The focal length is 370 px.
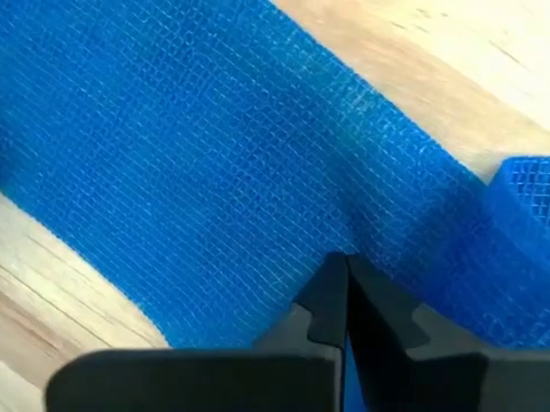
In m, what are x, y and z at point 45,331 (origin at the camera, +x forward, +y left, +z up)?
(0.133, 0.078, -0.043)

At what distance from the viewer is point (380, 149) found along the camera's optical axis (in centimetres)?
8.8

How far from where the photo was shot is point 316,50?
89 mm

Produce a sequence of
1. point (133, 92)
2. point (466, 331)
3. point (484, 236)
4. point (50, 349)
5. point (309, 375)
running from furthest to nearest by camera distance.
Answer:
point (50, 349)
point (133, 92)
point (484, 236)
point (466, 331)
point (309, 375)

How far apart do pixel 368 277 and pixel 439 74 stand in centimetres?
5.1

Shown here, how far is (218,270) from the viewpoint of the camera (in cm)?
10.8

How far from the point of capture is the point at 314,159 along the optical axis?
0.10 metres

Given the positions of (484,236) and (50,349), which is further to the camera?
(50,349)

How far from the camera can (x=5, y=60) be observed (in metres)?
0.11

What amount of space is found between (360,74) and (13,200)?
0.11 m

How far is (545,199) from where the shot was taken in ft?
0.26

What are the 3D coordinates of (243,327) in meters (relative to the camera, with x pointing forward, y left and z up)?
(0.110, 0.009, -0.036)

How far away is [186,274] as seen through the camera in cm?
11.1

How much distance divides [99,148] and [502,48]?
10.8 centimetres

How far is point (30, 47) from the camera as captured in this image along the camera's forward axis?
110 millimetres

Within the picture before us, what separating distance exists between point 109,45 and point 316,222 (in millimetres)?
74

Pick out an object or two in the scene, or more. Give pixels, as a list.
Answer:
- flat band (328, 234)

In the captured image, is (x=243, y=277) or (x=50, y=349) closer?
(x=243, y=277)
